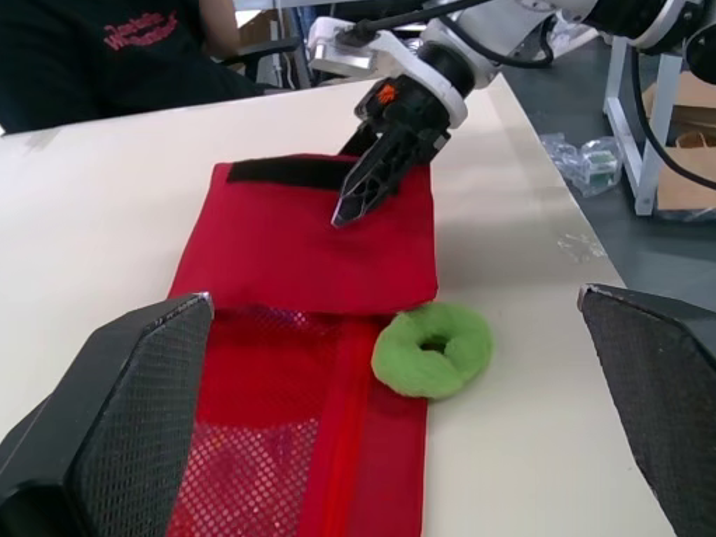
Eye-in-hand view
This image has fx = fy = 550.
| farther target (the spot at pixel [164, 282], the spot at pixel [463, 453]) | The spot at pixel [164, 282] |
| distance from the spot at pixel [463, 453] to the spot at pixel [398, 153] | 17.6 centimetres |
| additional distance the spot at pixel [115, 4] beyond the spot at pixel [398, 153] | 57.8 centimetres |
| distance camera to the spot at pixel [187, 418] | 8.8 centimetres |
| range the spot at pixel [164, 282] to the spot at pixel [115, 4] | 74.3 centimetres |
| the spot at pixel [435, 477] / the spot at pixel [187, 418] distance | 20.2 centimetres |
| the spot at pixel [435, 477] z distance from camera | 26.4 centimetres |
